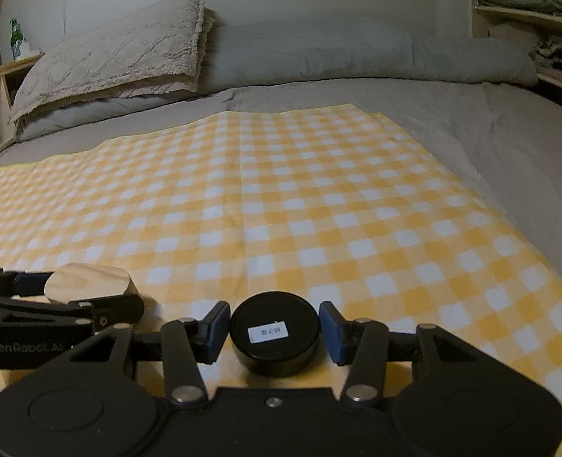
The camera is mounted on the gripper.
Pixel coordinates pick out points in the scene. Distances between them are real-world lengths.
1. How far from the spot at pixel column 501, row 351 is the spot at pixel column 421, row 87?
About 801 mm
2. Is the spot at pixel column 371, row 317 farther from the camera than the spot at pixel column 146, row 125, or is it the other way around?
The spot at pixel column 146, row 125
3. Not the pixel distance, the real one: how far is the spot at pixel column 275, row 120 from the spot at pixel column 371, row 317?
About 421 mm
